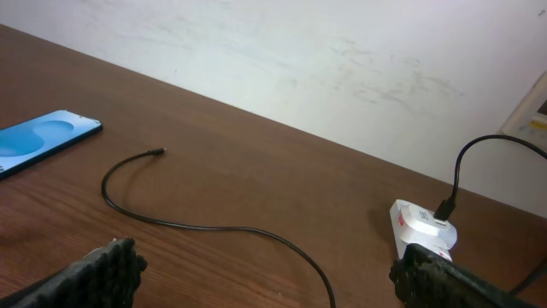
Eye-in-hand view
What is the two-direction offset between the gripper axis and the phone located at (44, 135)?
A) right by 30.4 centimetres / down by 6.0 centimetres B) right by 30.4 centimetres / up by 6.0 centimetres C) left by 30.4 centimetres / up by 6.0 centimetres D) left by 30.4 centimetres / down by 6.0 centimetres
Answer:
D) left by 30.4 centimetres / down by 6.0 centimetres
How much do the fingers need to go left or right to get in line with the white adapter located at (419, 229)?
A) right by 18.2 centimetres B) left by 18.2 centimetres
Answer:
A) right by 18.2 centimetres
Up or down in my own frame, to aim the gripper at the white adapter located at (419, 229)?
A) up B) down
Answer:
B) down
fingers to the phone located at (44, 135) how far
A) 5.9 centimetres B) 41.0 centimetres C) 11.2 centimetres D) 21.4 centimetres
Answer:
B) 41.0 centimetres
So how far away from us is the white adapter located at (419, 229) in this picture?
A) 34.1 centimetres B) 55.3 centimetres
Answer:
A) 34.1 centimetres
